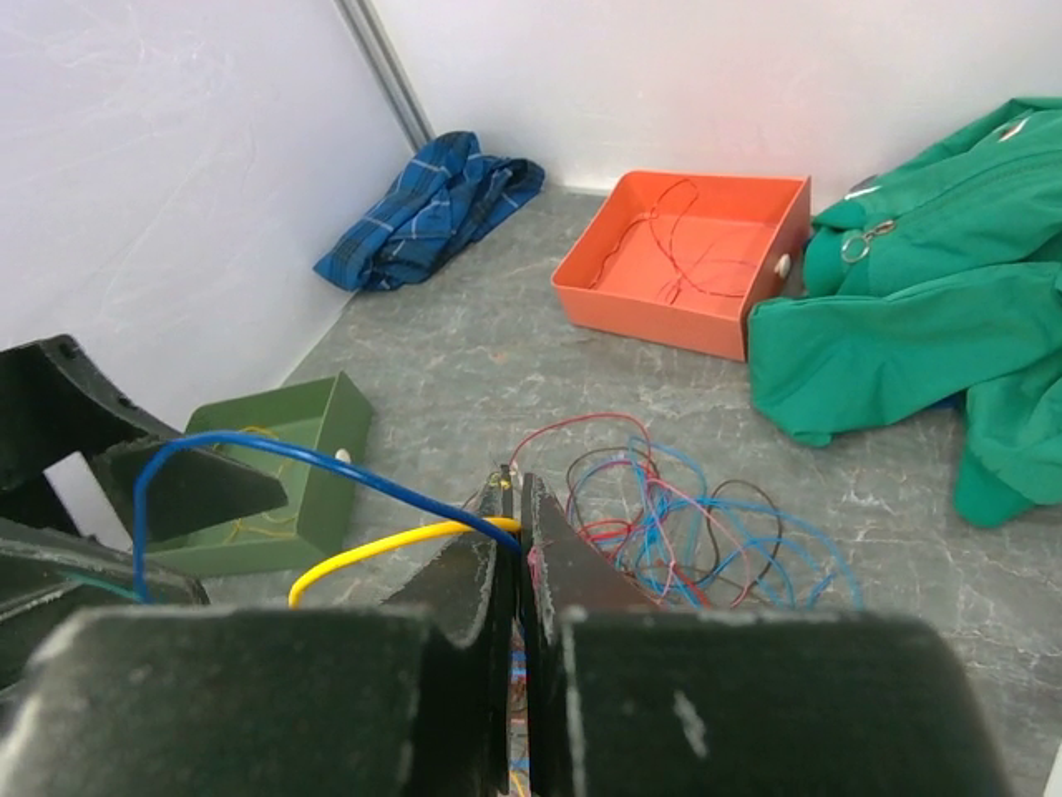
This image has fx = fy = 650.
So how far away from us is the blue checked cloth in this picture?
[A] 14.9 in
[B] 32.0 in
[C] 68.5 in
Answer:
[B]
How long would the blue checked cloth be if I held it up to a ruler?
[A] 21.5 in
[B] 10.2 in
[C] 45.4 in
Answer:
[B]
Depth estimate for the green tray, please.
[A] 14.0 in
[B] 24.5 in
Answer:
[B]
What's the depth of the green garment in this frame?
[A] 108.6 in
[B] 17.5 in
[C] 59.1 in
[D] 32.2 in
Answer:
[B]
